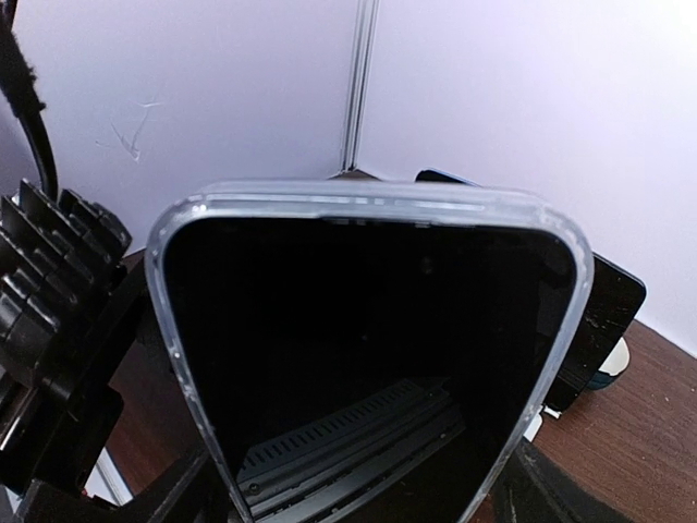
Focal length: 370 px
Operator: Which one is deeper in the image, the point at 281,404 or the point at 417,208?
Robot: The point at 281,404
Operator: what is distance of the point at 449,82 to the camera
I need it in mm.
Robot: 668 mm
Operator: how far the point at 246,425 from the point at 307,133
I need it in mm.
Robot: 773 mm
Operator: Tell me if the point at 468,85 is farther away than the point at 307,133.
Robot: No
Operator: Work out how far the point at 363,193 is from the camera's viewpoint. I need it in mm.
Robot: 52 mm
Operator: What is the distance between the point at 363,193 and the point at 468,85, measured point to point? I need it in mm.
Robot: 714 mm
